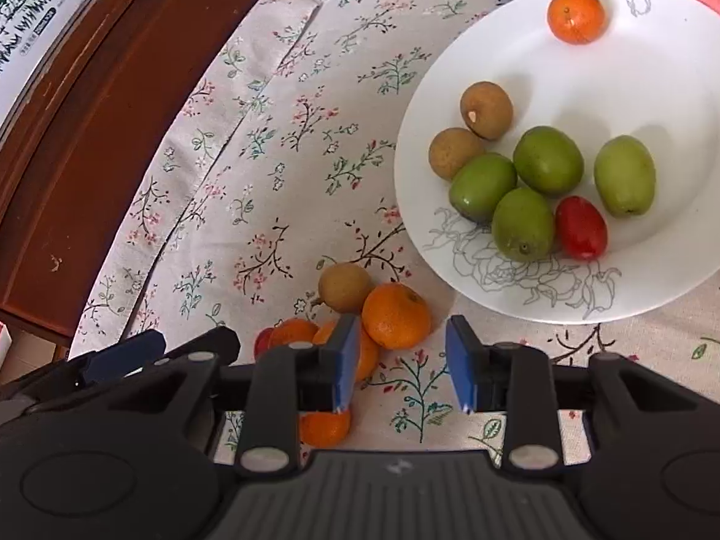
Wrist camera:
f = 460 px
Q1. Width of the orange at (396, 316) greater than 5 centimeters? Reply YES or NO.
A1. NO

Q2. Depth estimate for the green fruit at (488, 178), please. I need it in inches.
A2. about 8.0 inches

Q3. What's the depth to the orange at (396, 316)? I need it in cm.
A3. about 19.7 centimeters

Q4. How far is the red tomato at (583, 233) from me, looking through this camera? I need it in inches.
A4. about 6.8 inches

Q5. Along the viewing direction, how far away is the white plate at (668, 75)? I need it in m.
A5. about 0.195 meters

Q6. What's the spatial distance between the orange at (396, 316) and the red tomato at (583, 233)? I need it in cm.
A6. about 8.7 centimeters

